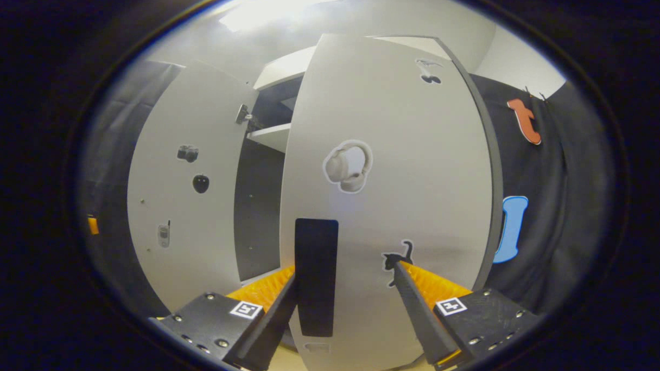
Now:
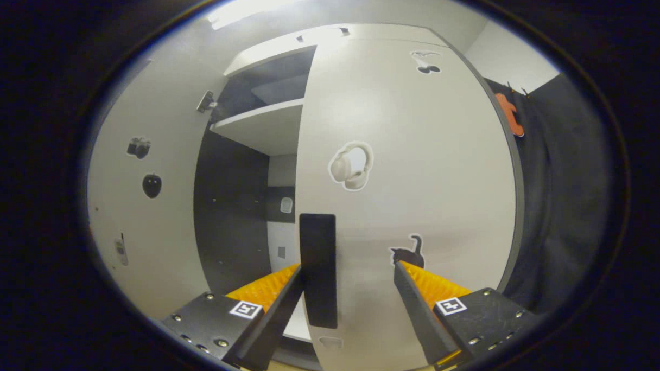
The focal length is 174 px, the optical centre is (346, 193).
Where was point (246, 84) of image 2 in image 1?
[275, 97]
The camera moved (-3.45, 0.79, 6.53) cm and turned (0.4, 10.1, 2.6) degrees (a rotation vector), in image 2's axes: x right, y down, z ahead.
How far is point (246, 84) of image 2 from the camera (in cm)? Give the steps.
Same point in image 1: (275, 97)
Lens distortion: too large to triangulate
Depth by eye ~ 30.9 cm
